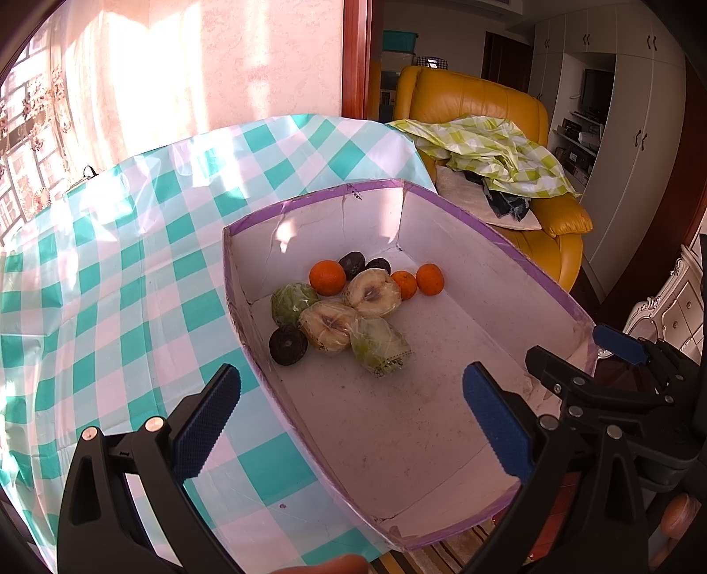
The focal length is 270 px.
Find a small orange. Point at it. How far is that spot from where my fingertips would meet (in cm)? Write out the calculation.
Where the fingertips would meet: at (351, 361), depth ≈ 13.1 cm
Small orange: at (431, 280), depth ≈ 32.5 cm
Ahead = object depth − fingertip depth = 32.5 − 13.1 = 19.4 cm
Right of the fingertips ≈ 9.7 cm
Down from the fingertips ≈ -4.7 cm
Straight-line distance = √(ahead² + right² + down²) = √(19.4² + 9.7² + (-4.7)²) = 22.2 cm
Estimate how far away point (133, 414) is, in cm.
20.8
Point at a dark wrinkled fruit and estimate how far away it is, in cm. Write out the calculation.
Position in the image: (288, 341)
Edges: (274, 331), (300, 358)
Apparent span = √((300 − 274)² + (358 − 331)²) = 37 px
Physical span ≈ 3.9 cm
Depth = focal length × physical span ÷ apparent span = 270 × 3.9 ÷ 37 = 28.5 cm
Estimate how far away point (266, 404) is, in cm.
24.2
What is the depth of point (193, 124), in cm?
73.4
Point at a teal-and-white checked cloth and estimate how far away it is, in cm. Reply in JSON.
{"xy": [138, 272], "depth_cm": 36.7}
